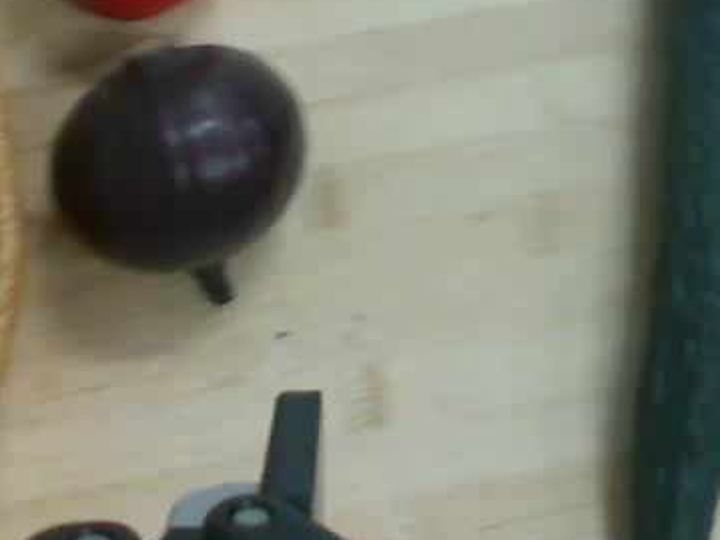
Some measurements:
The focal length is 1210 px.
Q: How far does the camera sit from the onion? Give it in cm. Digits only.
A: 36.2
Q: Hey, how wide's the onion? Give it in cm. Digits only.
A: 7.1
